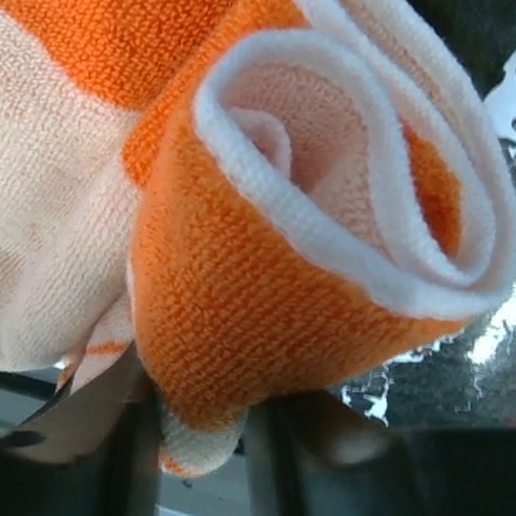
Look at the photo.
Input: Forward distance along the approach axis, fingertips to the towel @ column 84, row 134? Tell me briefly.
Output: The towel @ column 84, row 134: 28 mm.
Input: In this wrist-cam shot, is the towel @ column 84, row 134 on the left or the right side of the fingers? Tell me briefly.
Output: Easy: left.
